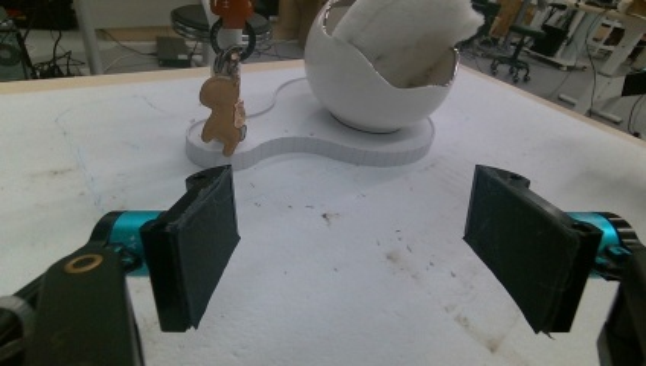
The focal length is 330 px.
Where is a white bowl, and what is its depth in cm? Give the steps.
Location: (375, 107)
Edge pixels: (307, 43), (439, 105)
Span in the image = sqrt((439 - 307)^2 + (105 - 43)^2) = 146 px
Physical span: about 12.3 cm
Depth = focal length * physical span / span in the image = 330 * 12.3 / 146 = 27.8 cm
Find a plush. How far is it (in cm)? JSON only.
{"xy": [402, 32], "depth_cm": 25.9}
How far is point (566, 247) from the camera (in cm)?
6.9
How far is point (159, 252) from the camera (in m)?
0.068
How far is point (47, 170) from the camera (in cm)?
21.5
